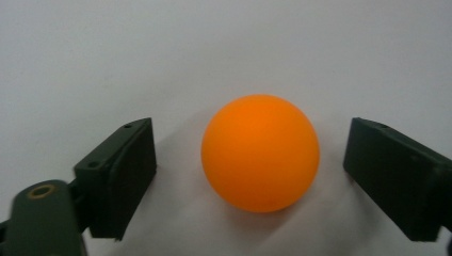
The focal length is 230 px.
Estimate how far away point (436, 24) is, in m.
0.135
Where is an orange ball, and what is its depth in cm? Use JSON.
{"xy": [259, 150], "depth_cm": 6.6}
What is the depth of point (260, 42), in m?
0.131
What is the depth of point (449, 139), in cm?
10.3
